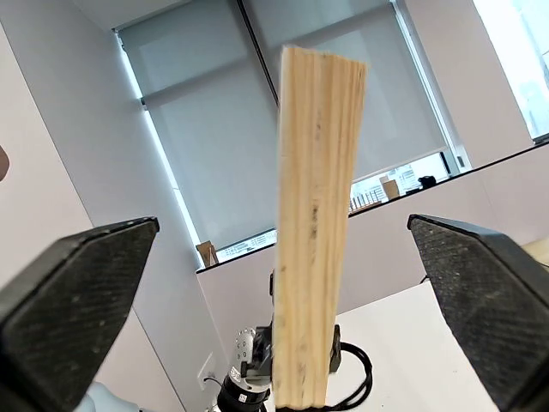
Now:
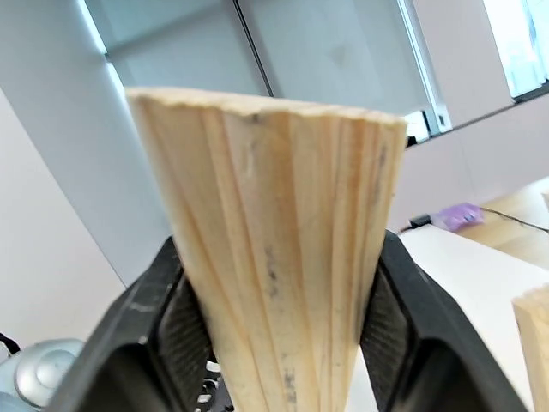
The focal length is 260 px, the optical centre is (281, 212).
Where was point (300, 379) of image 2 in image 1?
moved
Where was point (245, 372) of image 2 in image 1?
moved
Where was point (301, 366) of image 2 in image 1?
moved
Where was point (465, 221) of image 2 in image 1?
hidden
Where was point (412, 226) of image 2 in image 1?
hidden
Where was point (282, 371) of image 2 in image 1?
moved
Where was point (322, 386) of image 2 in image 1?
moved
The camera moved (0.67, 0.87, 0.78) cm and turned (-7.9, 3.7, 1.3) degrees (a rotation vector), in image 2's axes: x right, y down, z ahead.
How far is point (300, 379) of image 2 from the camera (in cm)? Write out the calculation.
In image 1: it moved, so can't triangulate
Estimated depth ~ 7.3 cm
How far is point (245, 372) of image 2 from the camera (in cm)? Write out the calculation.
In image 1: it moved, so can't triangulate
Estimated depth ~ 7.3 cm
